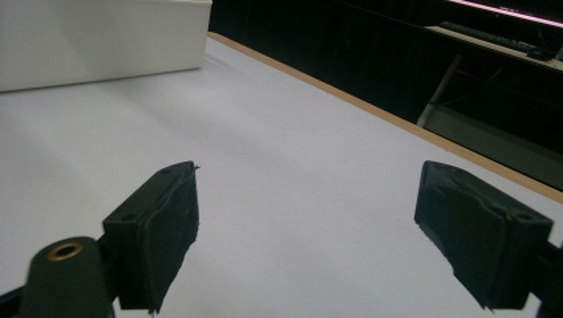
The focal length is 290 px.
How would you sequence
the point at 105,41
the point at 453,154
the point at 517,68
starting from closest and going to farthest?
the point at 105,41 < the point at 453,154 < the point at 517,68

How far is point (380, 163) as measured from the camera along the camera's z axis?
33.1cm

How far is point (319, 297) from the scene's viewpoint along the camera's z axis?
0.585 ft

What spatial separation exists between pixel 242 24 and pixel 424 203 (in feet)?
5.204

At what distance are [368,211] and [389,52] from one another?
1.653 m

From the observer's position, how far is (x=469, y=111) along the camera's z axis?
5.362 ft

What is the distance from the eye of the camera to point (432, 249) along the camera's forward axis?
0.771 ft

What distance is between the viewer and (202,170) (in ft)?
0.825

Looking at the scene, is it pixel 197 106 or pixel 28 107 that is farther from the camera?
pixel 197 106

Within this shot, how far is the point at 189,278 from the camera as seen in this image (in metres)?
0.169

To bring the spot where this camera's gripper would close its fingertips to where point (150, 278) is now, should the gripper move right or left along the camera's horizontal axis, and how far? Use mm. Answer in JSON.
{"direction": "left", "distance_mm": 39}

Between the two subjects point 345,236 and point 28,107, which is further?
point 28,107

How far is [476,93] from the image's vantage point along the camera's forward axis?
5.160 feet

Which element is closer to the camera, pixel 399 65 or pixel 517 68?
pixel 517 68

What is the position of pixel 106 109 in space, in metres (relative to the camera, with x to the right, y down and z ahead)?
(-0.179, -0.051, 0.295)

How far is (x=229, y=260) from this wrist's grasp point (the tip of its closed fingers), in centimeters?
10.3

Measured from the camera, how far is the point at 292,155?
303 millimetres

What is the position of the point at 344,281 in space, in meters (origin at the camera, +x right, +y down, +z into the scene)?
(0.042, 0.082, 0.192)

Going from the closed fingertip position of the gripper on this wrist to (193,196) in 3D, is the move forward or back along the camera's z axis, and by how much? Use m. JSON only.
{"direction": "back", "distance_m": 0.019}

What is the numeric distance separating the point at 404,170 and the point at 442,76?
1467mm

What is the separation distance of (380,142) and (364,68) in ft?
4.748

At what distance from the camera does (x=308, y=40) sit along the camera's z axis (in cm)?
152.9

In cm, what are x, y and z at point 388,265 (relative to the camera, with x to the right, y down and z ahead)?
(7.9, 7.9, 21.1)

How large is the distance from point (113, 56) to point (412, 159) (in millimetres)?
376

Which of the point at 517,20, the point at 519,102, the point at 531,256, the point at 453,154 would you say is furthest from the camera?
the point at 519,102

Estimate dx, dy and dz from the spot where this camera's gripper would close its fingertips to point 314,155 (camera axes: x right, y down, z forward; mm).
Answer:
(27, -10, 200)

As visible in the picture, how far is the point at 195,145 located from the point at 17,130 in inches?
5.66
